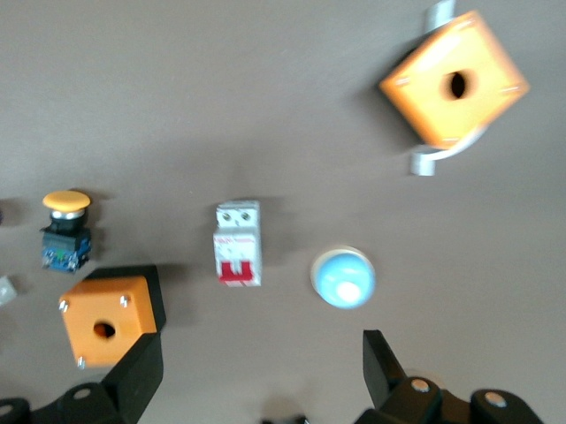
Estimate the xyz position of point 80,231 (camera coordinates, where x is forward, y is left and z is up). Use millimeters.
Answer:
(345, 208, -19)

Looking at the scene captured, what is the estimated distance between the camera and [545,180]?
1.156 feet

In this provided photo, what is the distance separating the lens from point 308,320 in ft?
1.301

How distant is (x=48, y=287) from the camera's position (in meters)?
0.382

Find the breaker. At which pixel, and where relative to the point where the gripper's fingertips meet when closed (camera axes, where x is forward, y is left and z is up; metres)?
[239, 243], offset (0.139, 0.030, 0.033)

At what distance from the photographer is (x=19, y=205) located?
35.4 cm

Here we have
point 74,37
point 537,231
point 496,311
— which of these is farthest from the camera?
point 496,311

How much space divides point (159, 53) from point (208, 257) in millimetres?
207

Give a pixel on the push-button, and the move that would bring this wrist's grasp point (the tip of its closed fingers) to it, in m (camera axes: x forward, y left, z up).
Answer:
(65,231), offset (0.170, 0.206, 0.042)

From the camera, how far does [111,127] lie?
33.2 cm

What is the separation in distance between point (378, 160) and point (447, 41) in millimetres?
120

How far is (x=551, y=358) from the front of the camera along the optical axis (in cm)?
41.6

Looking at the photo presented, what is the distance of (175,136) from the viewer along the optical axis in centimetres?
33.6

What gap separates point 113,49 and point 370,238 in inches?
12.30

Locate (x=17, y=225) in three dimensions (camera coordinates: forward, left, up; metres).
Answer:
(0.361, 0.285, -0.013)

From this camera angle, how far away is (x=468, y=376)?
0.422 meters

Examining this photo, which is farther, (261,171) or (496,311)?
(496,311)

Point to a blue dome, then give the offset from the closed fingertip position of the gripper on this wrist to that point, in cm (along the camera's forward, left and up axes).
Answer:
[342, 276], offset (17.7, -6.8, -0.4)

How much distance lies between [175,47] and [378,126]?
0.674ft

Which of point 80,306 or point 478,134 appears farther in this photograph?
point 478,134
